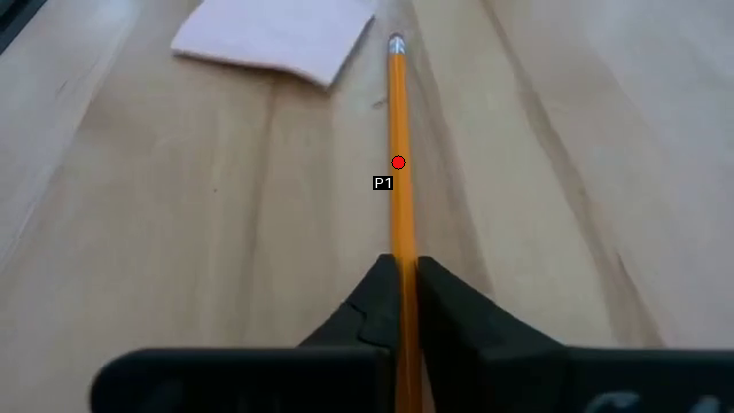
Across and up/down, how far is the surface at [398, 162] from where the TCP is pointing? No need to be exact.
Jog 0 cm to the left and 3 cm up.
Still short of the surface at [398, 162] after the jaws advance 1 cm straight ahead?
yes
